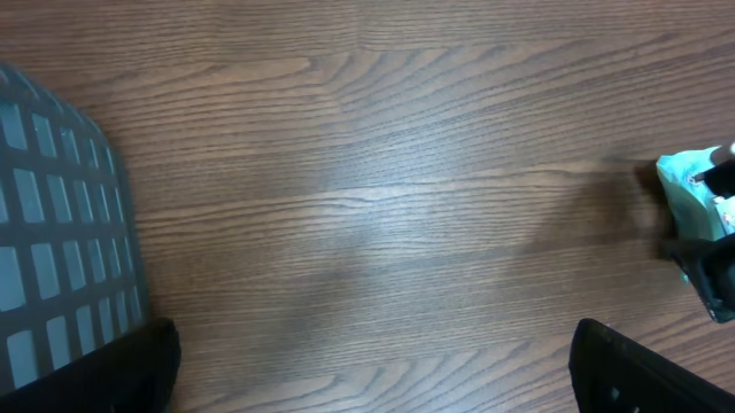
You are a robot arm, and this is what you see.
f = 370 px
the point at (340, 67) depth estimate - 34 centimetres
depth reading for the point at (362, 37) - 34 centimetres
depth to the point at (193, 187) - 32 centimetres
